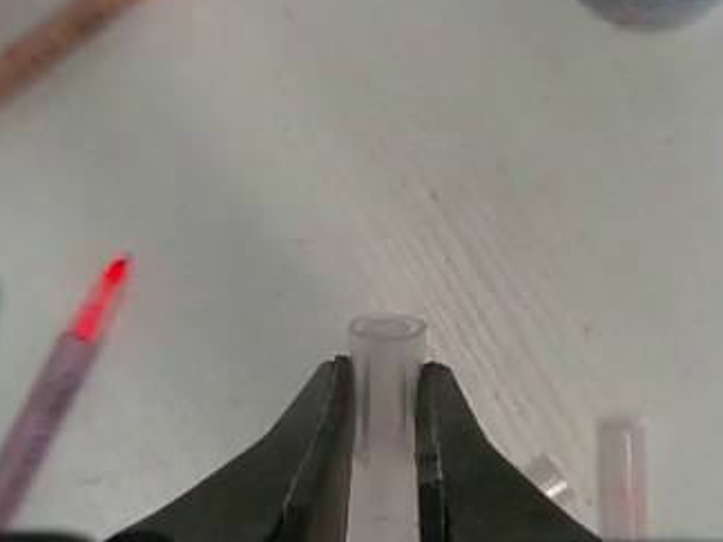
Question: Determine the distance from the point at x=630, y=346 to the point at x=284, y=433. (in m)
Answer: About 0.188 metres apart.

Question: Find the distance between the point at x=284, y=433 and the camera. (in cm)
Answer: About 11.0 centimetres from the camera.

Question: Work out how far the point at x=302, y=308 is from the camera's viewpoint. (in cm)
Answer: It's about 26.9 centimetres away.

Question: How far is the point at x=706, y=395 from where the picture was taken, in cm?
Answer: It's about 27.3 centimetres away.

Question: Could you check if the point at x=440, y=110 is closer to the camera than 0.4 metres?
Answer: Yes

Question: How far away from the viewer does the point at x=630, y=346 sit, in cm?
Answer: 27.2 centimetres.

